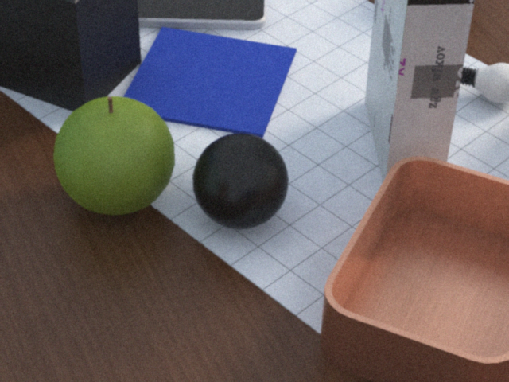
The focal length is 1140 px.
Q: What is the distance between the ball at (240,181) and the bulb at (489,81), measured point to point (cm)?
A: 21.5
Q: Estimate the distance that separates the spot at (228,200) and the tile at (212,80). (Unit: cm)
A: 16.2
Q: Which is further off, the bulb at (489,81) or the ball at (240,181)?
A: bulb
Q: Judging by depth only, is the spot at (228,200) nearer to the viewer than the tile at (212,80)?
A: Yes
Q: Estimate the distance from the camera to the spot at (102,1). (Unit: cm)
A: 73.1
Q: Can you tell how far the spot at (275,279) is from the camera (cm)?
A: 65.5
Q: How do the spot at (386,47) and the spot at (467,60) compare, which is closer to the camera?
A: spot at (386,47)
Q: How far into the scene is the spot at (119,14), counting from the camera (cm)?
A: 75.7
